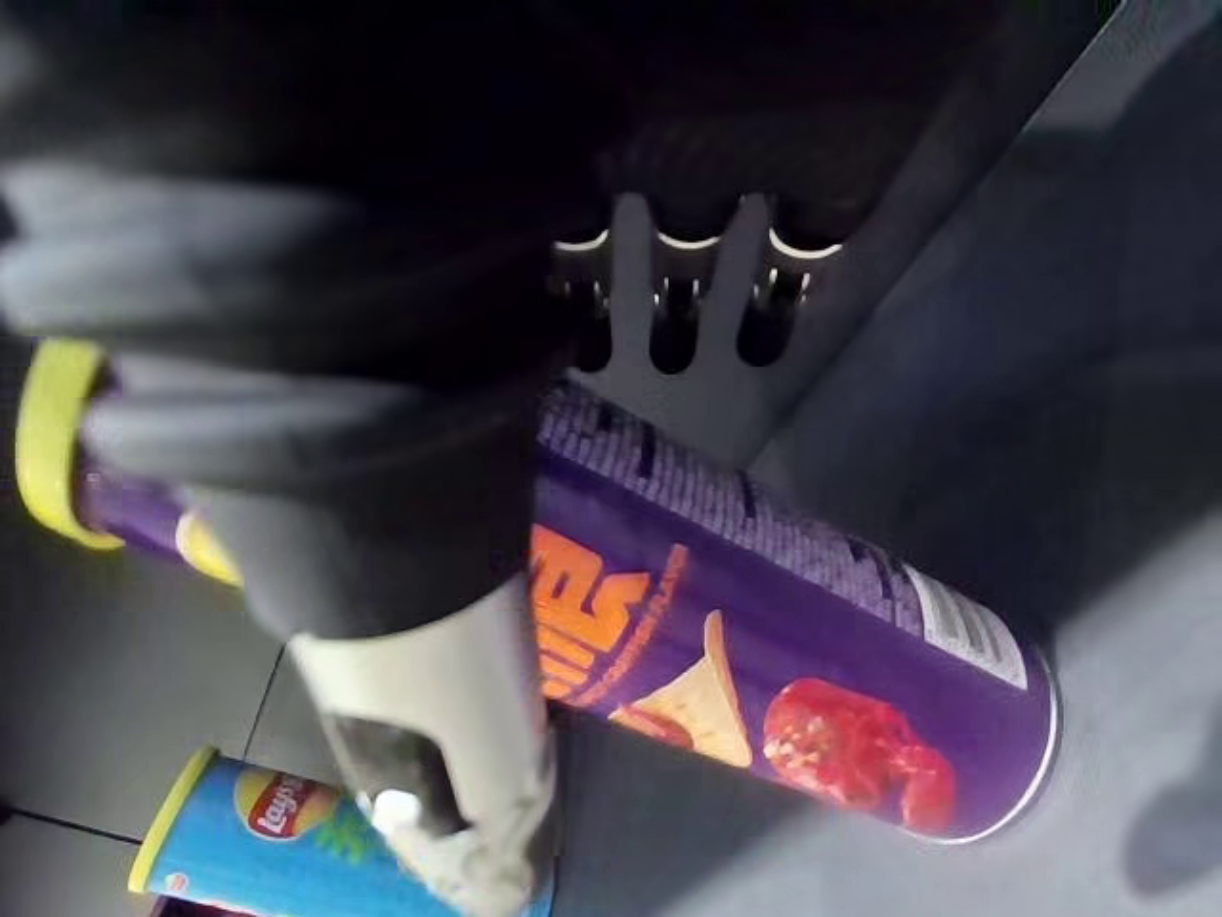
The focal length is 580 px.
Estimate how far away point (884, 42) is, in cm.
6.1
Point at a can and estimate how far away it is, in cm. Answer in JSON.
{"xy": [711, 619], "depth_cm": 11.4}
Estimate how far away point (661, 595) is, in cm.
11.1
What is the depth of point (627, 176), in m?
0.079
